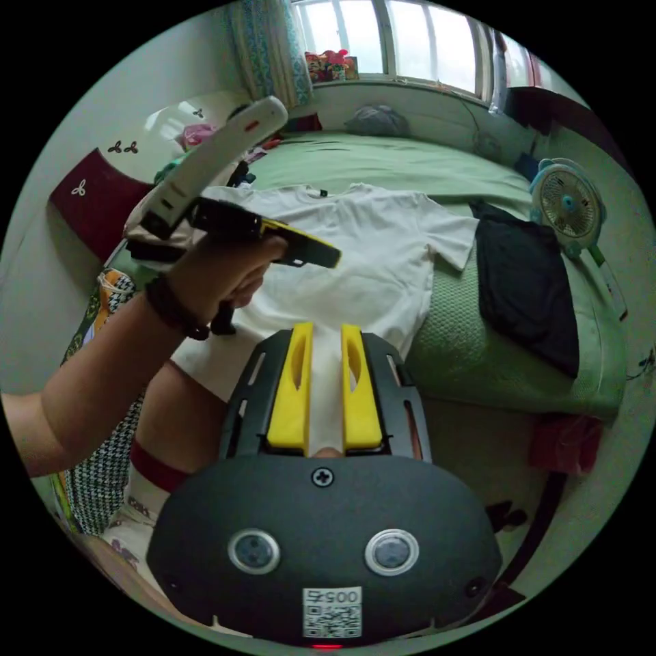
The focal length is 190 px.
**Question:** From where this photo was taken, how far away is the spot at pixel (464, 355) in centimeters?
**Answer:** 25.4

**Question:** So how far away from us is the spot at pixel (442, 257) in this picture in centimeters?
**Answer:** 30.9

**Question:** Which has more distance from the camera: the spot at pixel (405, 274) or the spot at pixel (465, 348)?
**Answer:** spot at pixel (405, 274)

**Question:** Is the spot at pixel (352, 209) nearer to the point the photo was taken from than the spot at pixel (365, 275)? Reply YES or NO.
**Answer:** NO

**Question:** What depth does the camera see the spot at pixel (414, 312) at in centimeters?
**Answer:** 26.5

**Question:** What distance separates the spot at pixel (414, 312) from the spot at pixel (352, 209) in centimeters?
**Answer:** 29.8

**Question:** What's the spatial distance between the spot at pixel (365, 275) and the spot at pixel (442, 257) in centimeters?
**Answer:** 16.2

